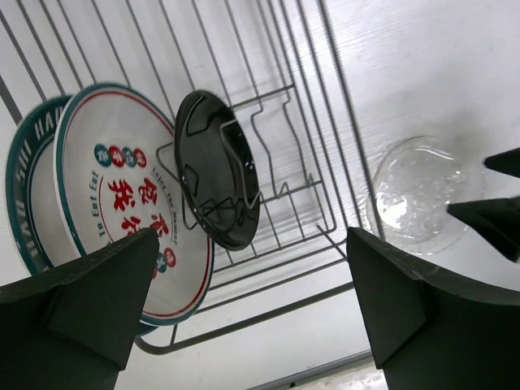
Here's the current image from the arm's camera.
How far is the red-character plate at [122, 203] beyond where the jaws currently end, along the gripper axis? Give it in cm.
7.2 centimeters
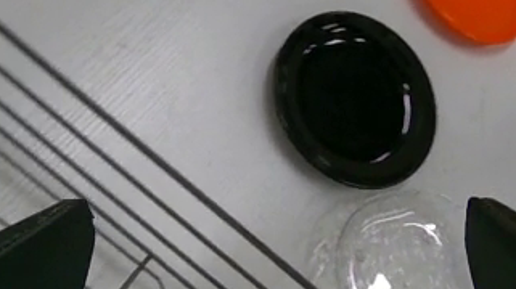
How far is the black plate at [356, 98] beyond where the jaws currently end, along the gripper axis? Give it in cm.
26.9 centimeters
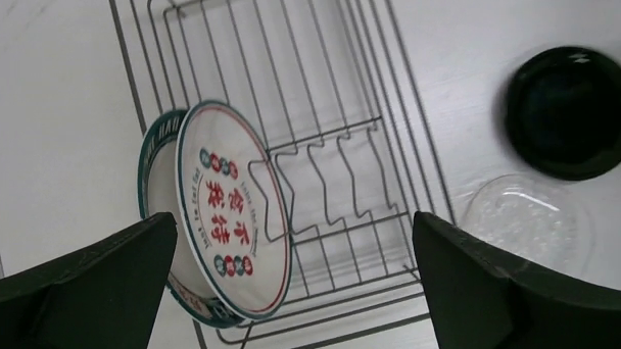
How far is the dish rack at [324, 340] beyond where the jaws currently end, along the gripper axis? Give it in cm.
6.1 centimeters
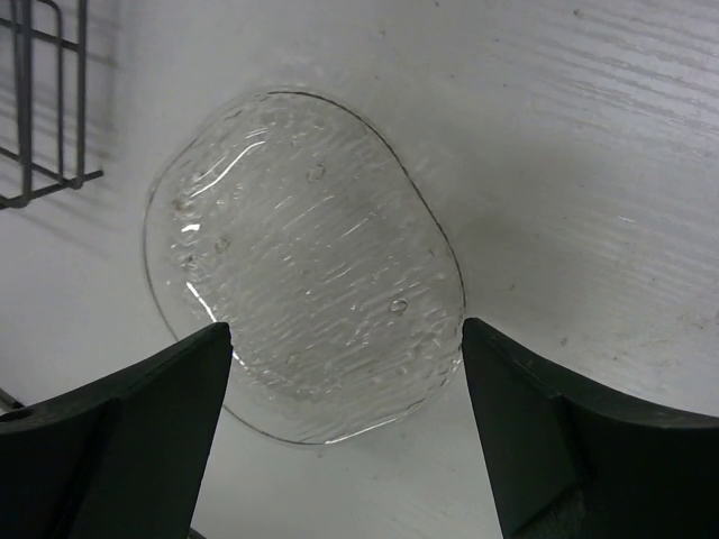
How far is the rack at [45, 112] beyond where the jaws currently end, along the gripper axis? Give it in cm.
13.8 centimeters
